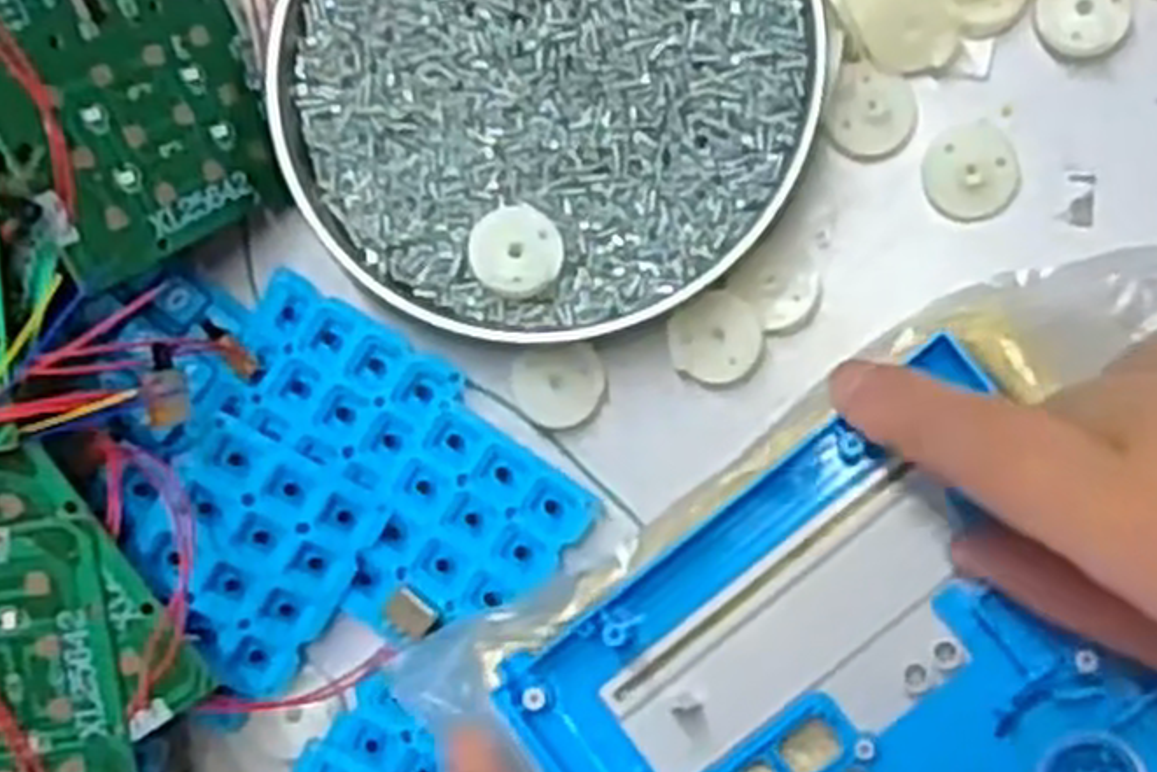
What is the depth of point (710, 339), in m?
0.345
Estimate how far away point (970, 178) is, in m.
0.341
